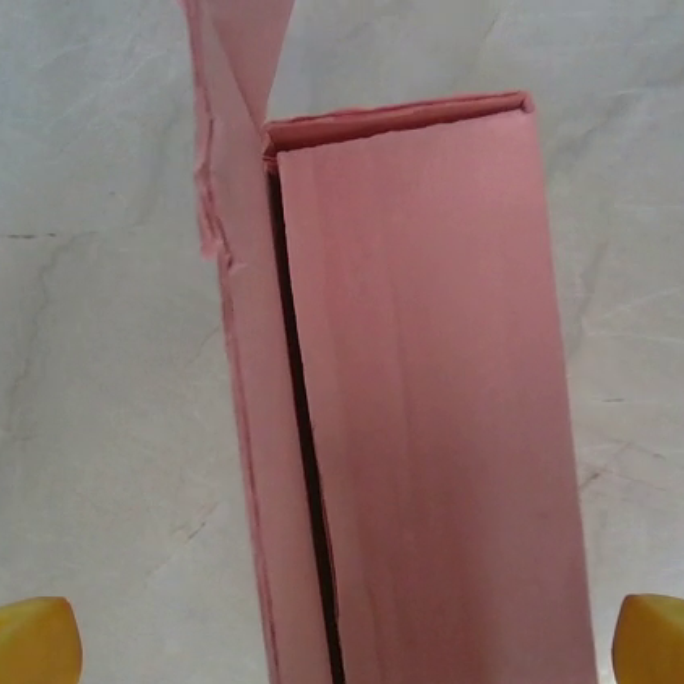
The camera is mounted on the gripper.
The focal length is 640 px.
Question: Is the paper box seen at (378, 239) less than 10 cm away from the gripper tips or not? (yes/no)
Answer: Yes

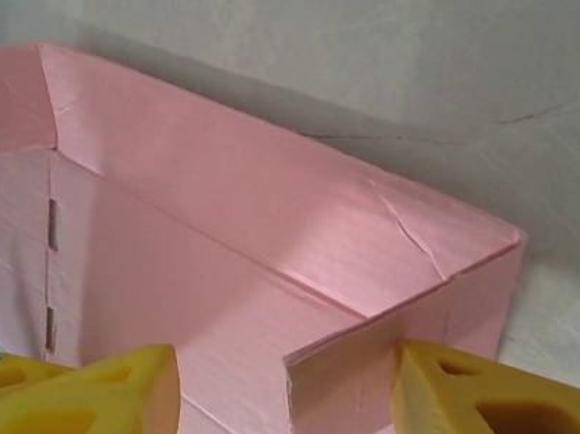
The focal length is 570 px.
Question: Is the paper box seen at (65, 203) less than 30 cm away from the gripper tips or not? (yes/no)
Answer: Yes

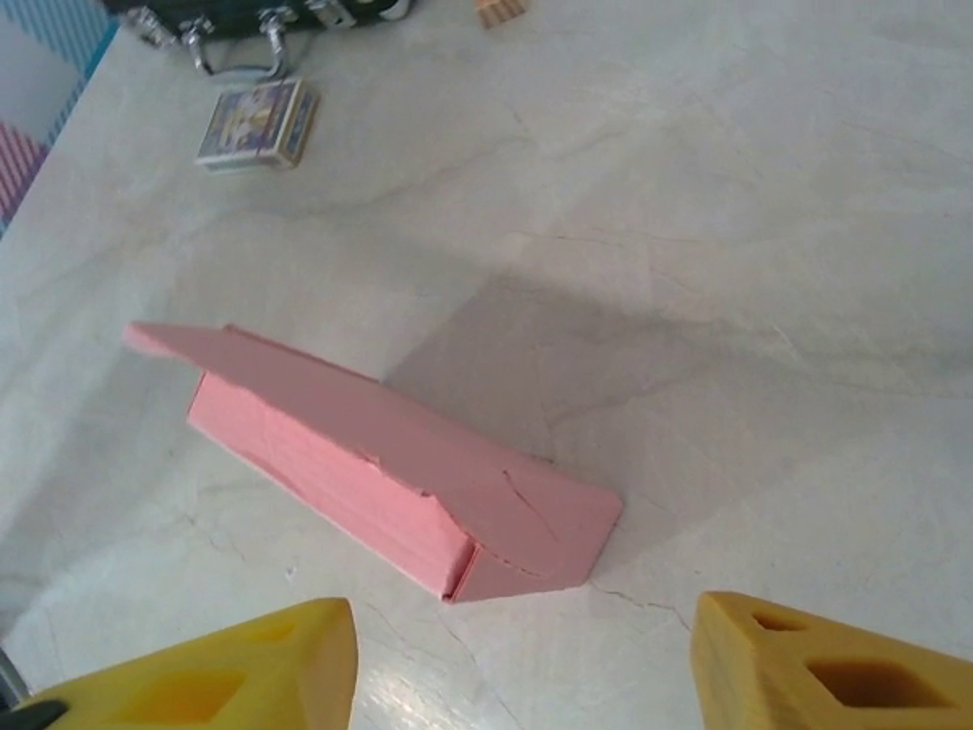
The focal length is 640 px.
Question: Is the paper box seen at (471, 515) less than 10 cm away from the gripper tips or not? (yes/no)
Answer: Yes

